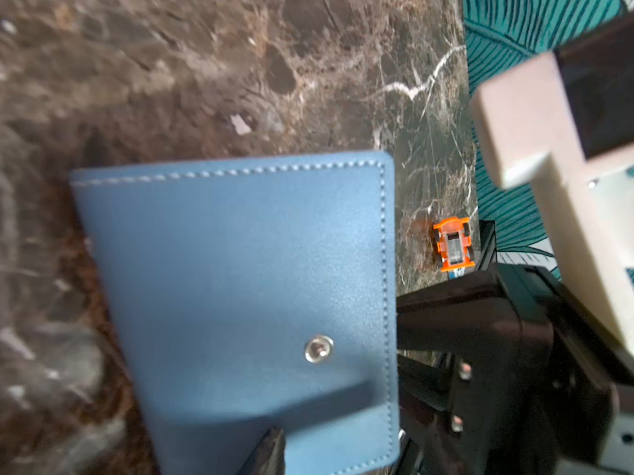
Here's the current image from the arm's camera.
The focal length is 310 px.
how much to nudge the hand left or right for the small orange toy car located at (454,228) 0.090 m to the right
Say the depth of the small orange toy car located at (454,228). approximately 0.261 m
